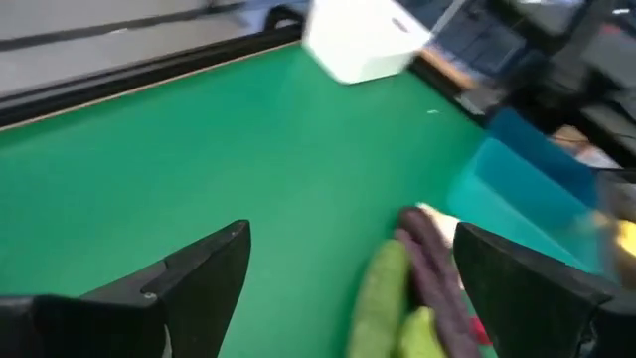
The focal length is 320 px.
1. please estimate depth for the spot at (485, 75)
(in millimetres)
Roughly 785 mm
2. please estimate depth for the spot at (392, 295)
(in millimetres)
Roughly 323 mm
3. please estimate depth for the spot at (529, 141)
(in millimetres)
Roughly 598 mm
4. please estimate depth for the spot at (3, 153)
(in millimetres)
Roughly 294 mm
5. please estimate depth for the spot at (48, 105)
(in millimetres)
Roughly 331 mm
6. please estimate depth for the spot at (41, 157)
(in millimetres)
Roughly 303 mm
